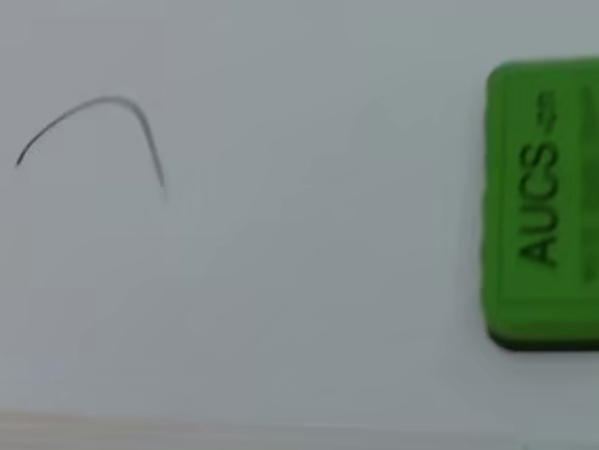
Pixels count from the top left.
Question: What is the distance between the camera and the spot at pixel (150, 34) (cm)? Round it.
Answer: 54 cm

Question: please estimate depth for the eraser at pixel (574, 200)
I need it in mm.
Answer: 426 mm

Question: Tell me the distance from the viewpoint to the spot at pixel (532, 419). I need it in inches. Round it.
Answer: 16 in

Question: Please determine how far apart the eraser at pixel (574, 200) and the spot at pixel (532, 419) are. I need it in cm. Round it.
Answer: 8 cm

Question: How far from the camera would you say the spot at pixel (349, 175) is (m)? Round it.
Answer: 0.48 m

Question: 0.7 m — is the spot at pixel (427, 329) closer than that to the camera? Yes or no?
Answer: Yes

